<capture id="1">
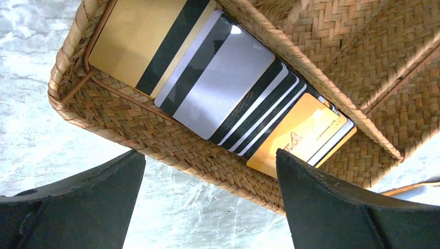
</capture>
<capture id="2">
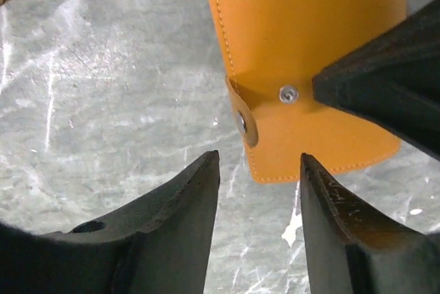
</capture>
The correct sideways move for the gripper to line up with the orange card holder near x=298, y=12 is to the right.
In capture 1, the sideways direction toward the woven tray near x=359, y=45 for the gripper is right.
